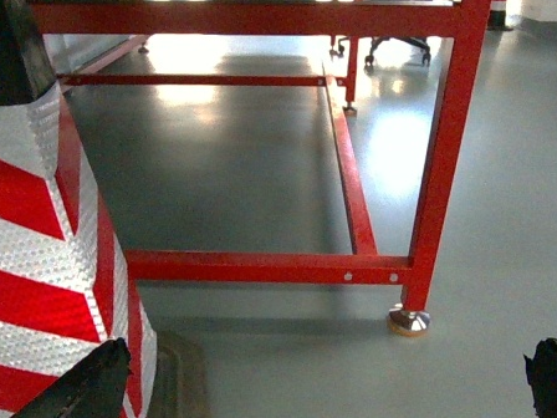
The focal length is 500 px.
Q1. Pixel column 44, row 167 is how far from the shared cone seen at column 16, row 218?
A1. 2.3 in

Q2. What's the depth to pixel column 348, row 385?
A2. 31.5 in

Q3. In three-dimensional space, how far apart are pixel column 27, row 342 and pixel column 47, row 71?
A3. 11.4 in

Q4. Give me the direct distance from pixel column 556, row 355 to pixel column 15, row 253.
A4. 20.4 in

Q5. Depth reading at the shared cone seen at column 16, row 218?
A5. 19.2 in

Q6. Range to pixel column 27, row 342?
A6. 21.1 in

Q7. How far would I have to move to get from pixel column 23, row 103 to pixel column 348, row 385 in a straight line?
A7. 24.5 in

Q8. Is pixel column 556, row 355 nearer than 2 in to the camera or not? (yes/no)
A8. no

